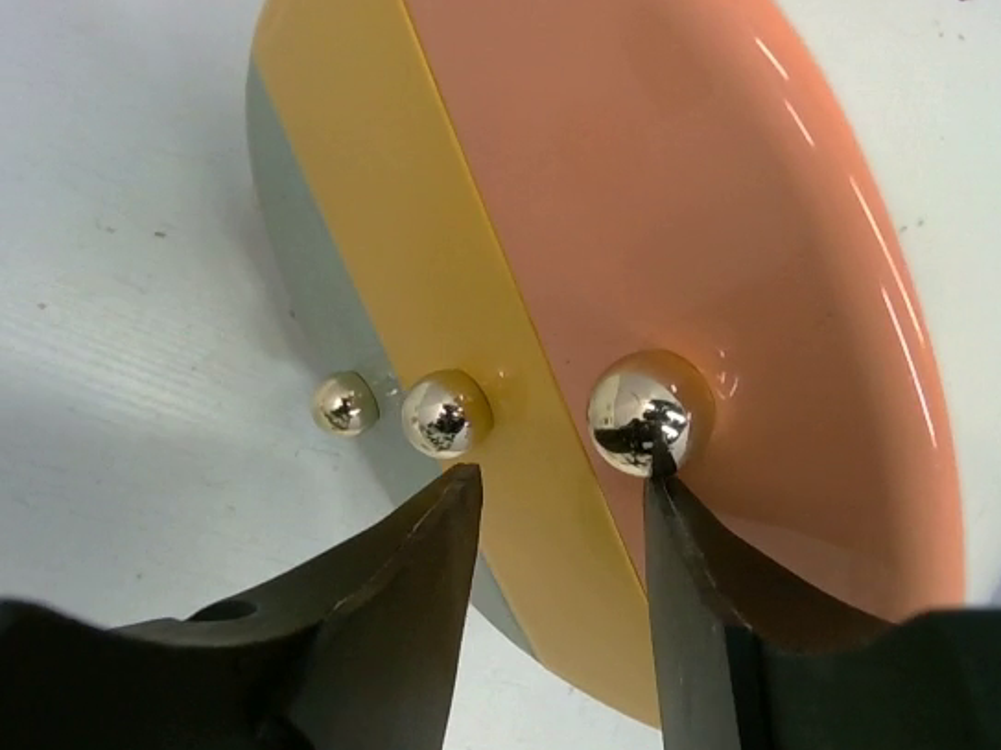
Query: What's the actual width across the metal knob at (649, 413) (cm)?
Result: About 2.2 centimetres.
